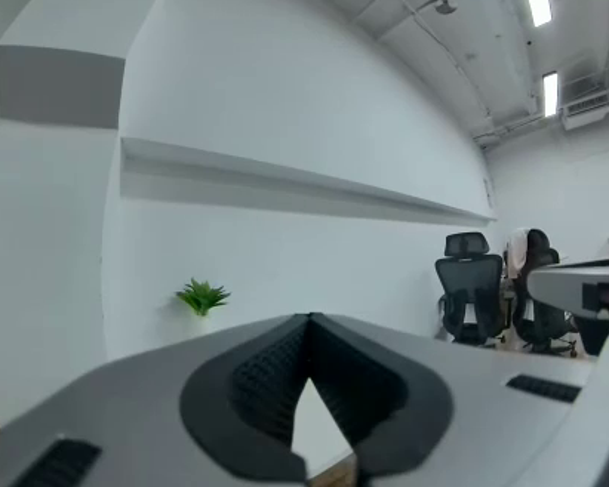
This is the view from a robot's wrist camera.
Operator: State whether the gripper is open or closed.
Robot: The gripper's dark fingers meet at their tips, so it looks closed.
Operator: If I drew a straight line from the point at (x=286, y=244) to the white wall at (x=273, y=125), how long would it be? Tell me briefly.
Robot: ~52.0 cm
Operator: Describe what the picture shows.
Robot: A black gripper with ridged fingers is seen in a white-walled room with a green leafy plant, dark office chairs and bright ceiling lights.
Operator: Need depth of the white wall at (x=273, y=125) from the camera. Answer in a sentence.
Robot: The depth is 81.4 cm.
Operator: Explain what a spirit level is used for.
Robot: A spirit level is used to check whether a surface is perfectly horizontal or vertical.
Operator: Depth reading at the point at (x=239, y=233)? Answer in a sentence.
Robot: The point at (x=239, y=233) sits about 88.3 cm away.
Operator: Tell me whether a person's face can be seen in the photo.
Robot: No, there is no person's face visible in the photo.
